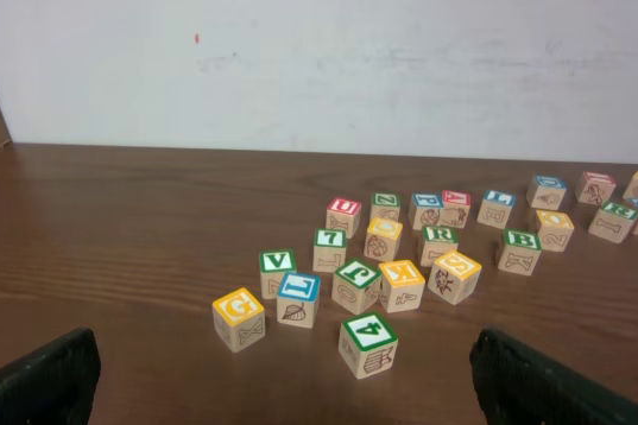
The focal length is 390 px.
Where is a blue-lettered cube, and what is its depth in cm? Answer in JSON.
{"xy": [298, 296], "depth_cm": 29.9}
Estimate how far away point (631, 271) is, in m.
0.370
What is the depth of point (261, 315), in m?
0.289
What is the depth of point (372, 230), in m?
0.375
